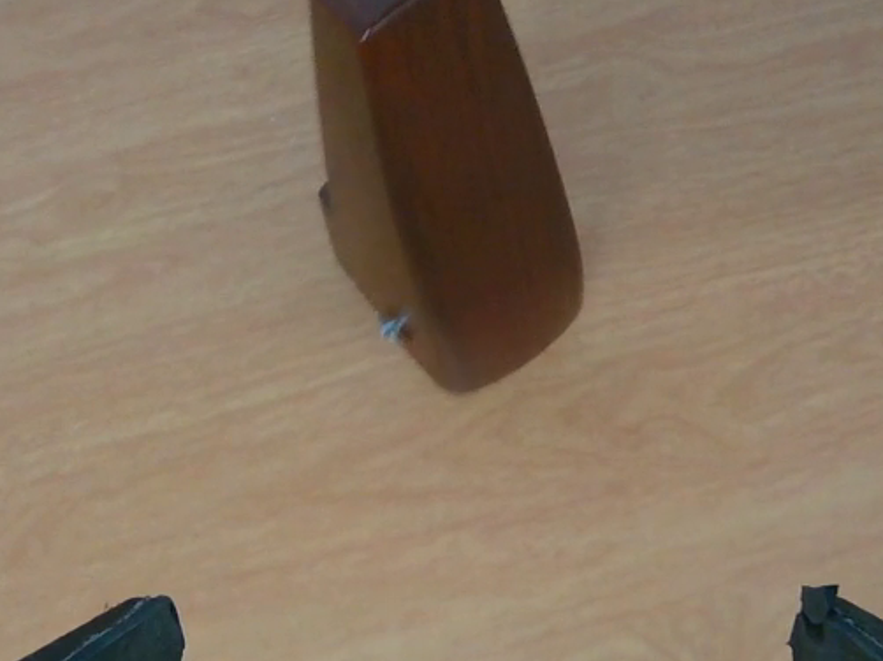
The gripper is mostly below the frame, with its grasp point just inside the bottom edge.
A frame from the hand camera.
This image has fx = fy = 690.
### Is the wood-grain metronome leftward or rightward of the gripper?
left

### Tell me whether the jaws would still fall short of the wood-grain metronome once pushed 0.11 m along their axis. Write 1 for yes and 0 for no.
1

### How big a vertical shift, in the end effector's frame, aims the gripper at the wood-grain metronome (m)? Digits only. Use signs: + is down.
-0.031

